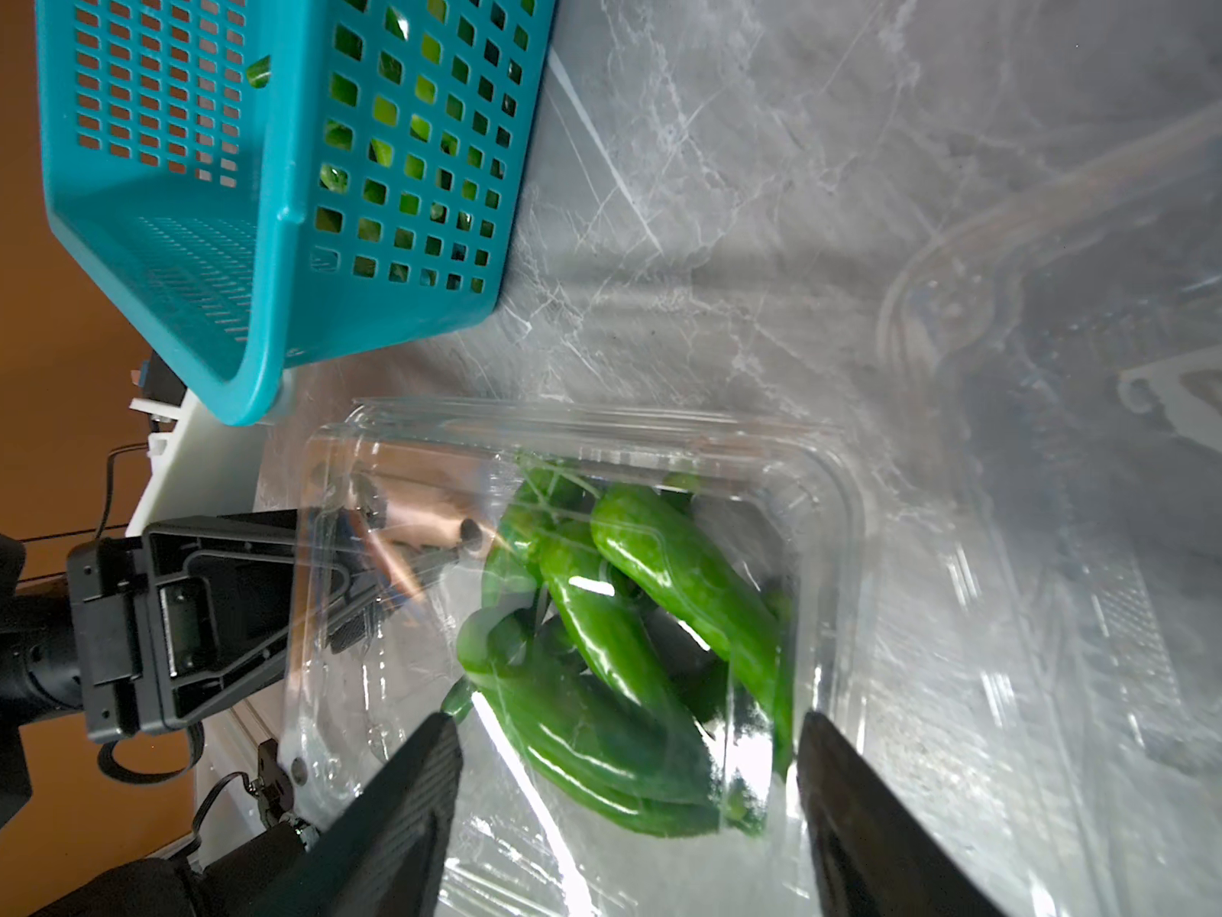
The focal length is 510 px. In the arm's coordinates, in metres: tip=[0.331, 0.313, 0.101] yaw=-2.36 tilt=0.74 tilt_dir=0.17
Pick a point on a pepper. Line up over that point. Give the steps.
Pepper: pixel (651, 542)
Where the gripper would land: (747, 640)
Error right in the picture ≈ -0.026 m
Error up in the picture ≈ 0.022 m
Picture right, in the arm's axes = (cos(yaw), sin(yaw)) = (cos(-2.36), sin(-2.36)) = (-0.710, -0.704)
Picture up, in the arm's axes = (-sin(yaw), cos(yaw)) = (0.704, -0.710)
Move = error right × picture right + error up × picture up = -0.026 × (-0.710, -0.704) + 0.022 × (0.704, -0.710) = (0.034, 0.003) m
Target = tip + move = (0.331, 0.313) + (0.034, 0.003) = (0.365, 0.316) m
Distance to move = √(0.034² + 0.003²) = 0.034 m
Lined up before the move (within 0.02 m)? 0.034 ≥ 0.02, so no
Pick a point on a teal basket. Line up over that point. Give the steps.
Teal basket: pixel (285, 221)
Where the gripper would land: (747, 640)
Error right in the picture ≈ -0.099 m
Error up in the picture ≈ 0.103 m
Picture right, in the arm's axes = (cos(yaw), sin(yaw)) = (cos(-2.36), sin(-2.36)) = (-0.710, -0.704)
Picture up, in the arm's axes = (-sin(yaw), cos(yaw)) = (0.704, -0.710)
Move = error right × picture right + error up × picture up = -0.099 × (-0.710, -0.704) + 0.103 × (0.704, -0.710) = (0.143, -0.003) m
Target = tip + move = (0.331, 0.313) + (0.143, -0.003) = (0.474, 0.310) m
Distance to move = √(0.143² + (-0.003)²) = 0.143 m
Lined up before the move (within 0.02 m)? 0.143 ≥ 0.02, so no
